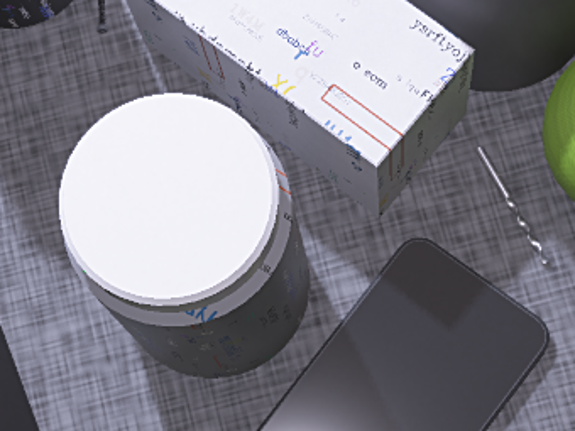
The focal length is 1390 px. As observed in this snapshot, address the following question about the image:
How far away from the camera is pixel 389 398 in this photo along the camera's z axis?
564 mm

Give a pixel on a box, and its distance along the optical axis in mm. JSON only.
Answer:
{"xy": [296, 38], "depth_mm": 543}

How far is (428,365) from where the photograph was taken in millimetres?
567

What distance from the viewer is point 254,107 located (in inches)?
23.01

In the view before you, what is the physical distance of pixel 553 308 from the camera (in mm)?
578

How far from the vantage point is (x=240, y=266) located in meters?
0.456

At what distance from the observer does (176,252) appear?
0.459 m
